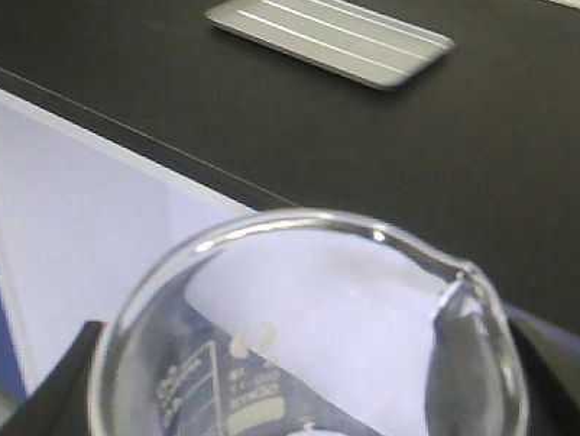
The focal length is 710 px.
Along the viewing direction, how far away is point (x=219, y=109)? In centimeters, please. 66 cm
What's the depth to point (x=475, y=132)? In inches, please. 25 in
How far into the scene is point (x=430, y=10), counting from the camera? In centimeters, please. 85 cm
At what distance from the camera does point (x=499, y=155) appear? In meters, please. 0.62 m
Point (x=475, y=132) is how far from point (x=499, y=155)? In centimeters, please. 4 cm
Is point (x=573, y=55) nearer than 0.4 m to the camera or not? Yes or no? No
